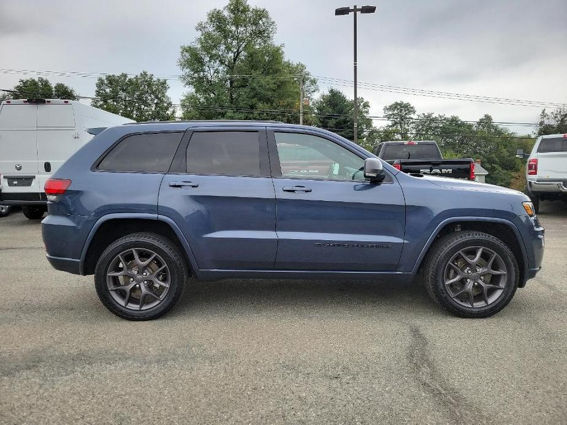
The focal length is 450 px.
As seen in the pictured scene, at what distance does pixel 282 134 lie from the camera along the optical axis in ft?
13.7

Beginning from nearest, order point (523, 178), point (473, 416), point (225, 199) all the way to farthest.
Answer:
point (473, 416) → point (225, 199) → point (523, 178)

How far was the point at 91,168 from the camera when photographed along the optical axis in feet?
13.2

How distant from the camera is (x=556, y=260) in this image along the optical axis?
6.39m

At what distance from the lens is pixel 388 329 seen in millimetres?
3771

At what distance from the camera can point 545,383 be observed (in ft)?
9.36

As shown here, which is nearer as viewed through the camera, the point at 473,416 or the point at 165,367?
the point at 473,416

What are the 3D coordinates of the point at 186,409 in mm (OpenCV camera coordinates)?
(-552, 1124, 2545)

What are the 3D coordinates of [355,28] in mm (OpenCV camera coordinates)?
(3826, -9743, 23609)

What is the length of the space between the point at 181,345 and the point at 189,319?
55 cm

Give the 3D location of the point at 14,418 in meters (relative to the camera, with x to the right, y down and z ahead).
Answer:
(-1.48, 1.13, 2.45)

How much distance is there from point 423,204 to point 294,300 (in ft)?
5.25

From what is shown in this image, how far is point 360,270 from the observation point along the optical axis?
401cm

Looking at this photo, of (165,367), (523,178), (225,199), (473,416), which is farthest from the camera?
(523,178)

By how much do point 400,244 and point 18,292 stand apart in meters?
4.10

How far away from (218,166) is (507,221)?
2.64m

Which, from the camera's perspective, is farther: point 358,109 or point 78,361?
point 358,109

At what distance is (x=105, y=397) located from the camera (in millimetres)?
2672

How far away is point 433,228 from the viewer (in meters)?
3.94

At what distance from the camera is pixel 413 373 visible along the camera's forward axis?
2.99 m

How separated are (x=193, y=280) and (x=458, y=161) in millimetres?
5941

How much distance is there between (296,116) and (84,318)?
50723 millimetres

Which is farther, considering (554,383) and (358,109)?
(358,109)
